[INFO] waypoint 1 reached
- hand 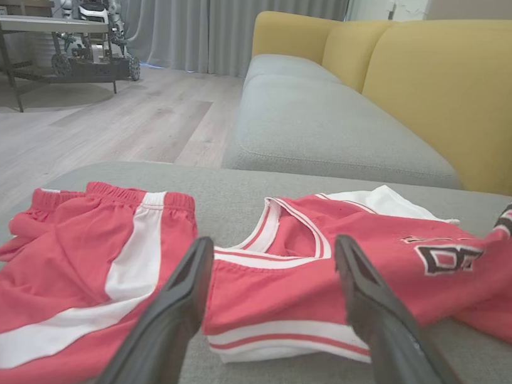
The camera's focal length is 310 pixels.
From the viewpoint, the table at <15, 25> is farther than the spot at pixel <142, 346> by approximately 1.484 m.
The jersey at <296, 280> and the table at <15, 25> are 2.036 m apart.
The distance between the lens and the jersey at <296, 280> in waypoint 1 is 0.202 m.
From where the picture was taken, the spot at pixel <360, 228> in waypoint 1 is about 0.325 m away.
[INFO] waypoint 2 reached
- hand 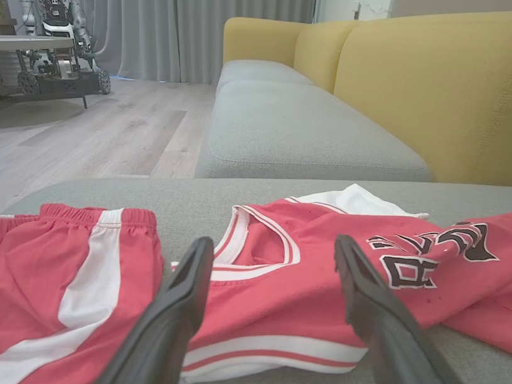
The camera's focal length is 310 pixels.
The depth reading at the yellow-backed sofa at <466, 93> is 0.622 m.
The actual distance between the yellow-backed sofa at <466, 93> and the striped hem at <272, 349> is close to 0.689 m.
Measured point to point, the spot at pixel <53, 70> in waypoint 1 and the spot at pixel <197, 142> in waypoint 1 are 1.581 m apart.
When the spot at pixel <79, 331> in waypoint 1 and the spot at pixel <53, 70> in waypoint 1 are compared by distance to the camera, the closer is the spot at pixel <79, 331> in waypoint 1.
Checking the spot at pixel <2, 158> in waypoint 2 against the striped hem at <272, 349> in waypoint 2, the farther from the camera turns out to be the spot at pixel <2, 158> in waypoint 2.
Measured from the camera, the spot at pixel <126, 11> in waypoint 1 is 2.981 m away.
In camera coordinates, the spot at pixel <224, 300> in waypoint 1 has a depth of 0.199 m.
